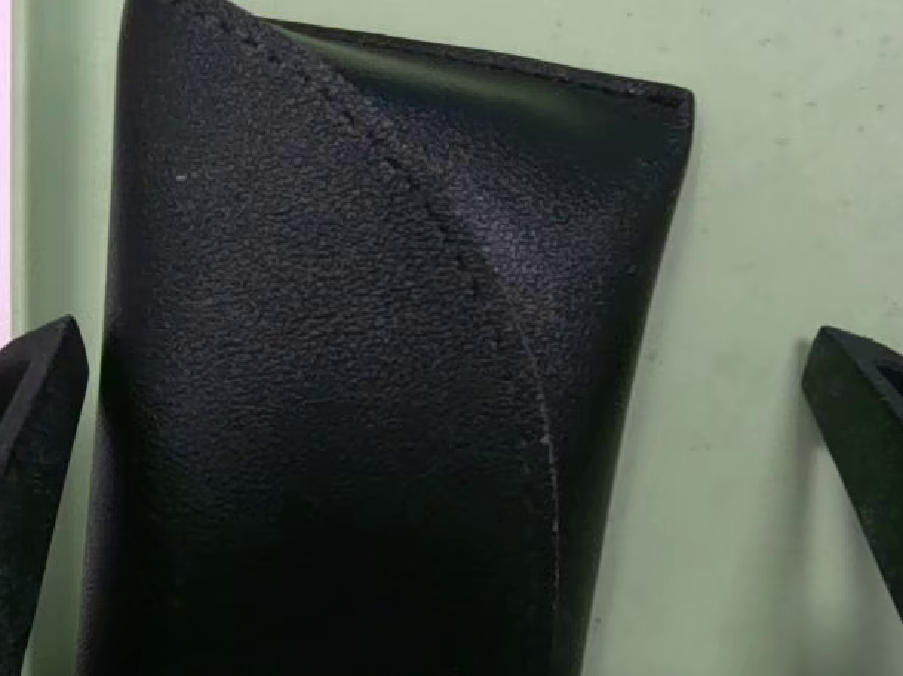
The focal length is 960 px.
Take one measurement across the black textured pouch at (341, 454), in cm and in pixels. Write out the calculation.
Real size: about 6.4 cm
Endpoints: (98, 435), (609, 475)
Apparent size = sqrt((609 - 98)^2 + (475 - 435)^2) = 513 px
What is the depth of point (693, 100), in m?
0.13
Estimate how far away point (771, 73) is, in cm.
12.6
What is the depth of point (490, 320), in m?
0.11
